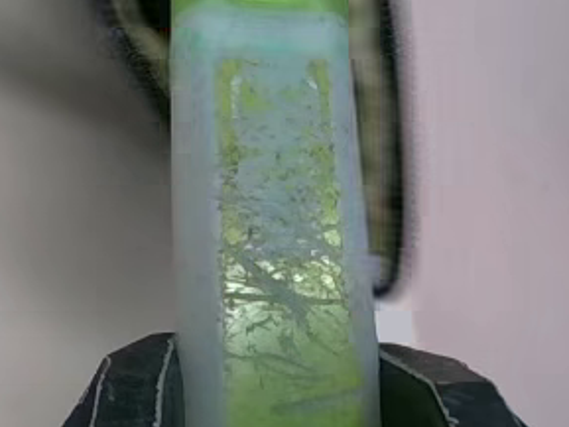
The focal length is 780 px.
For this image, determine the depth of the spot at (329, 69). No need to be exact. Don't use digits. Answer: eleven centimetres
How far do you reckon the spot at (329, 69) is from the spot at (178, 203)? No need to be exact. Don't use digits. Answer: three centimetres
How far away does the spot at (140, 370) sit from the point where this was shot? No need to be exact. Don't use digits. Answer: eight centimetres
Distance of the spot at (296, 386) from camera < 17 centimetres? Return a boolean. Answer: true
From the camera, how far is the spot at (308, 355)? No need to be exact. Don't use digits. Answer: nine centimetres
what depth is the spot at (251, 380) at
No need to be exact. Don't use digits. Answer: nine centimetres
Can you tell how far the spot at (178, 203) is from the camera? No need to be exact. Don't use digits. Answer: ten centimetres
